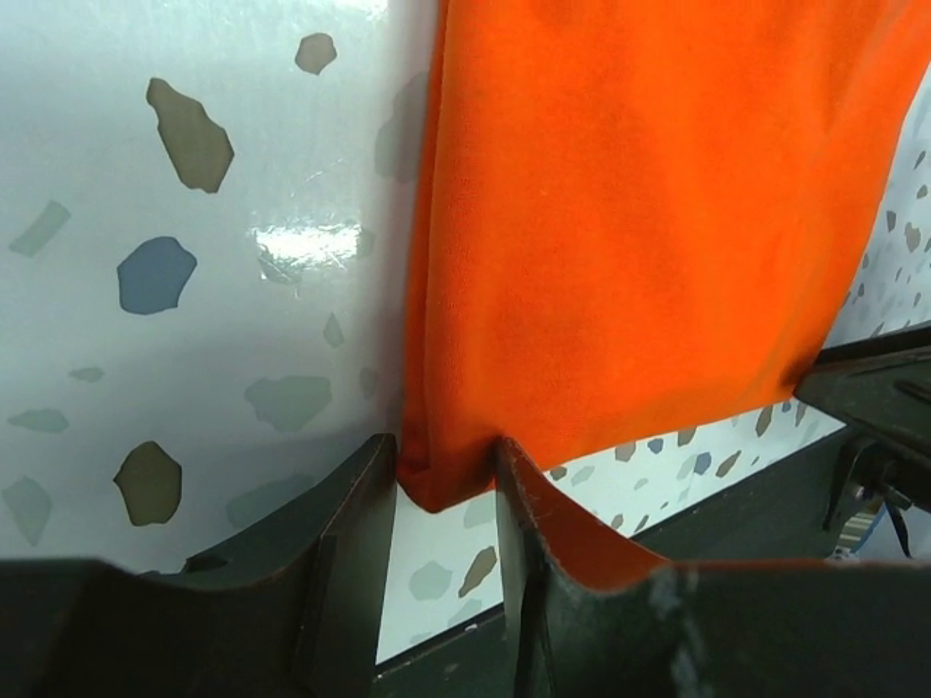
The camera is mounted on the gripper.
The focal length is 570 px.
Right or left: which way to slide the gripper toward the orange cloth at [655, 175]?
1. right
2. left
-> 1
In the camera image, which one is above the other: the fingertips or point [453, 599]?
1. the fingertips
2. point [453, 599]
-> 1
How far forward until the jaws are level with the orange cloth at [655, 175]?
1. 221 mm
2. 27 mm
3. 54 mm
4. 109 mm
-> 3
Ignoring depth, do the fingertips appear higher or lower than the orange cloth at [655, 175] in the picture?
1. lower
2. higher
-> 1
